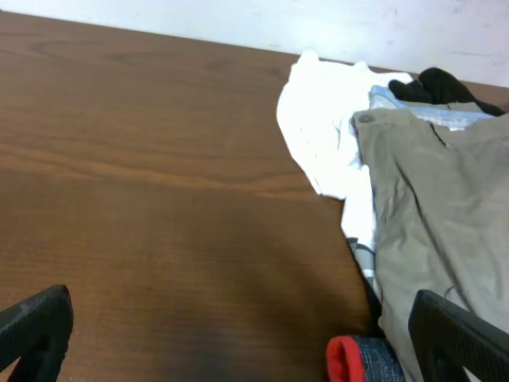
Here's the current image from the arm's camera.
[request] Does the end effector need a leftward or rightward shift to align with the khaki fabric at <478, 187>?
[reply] right
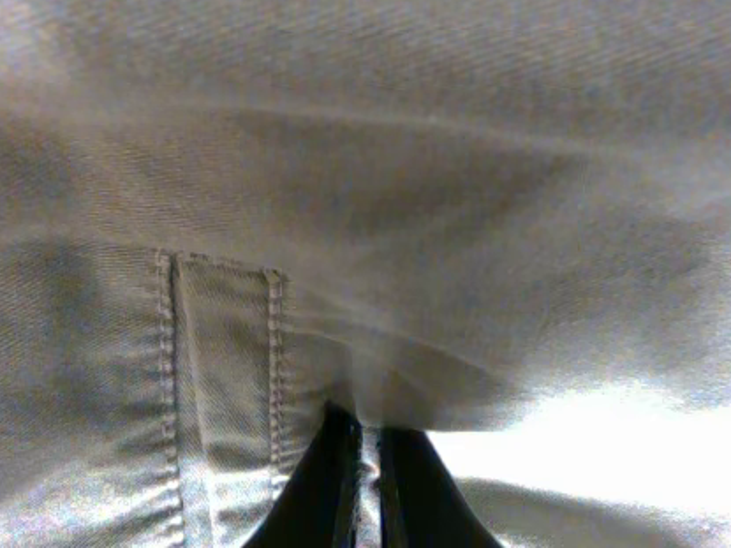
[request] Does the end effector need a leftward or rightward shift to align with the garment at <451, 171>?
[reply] right
